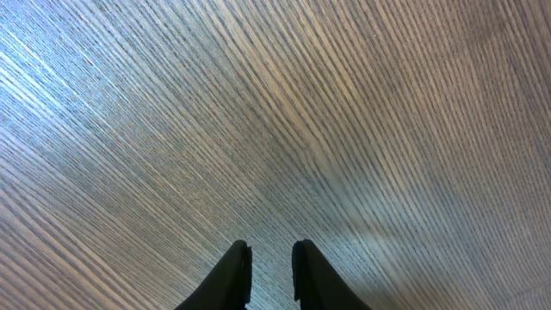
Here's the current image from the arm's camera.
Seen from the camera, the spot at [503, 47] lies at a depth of 12 cm.
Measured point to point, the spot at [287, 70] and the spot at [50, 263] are 16 cm apart.
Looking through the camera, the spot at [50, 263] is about 15 cm away.
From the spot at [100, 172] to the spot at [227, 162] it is 6 cm.
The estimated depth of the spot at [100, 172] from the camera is 13 cm.
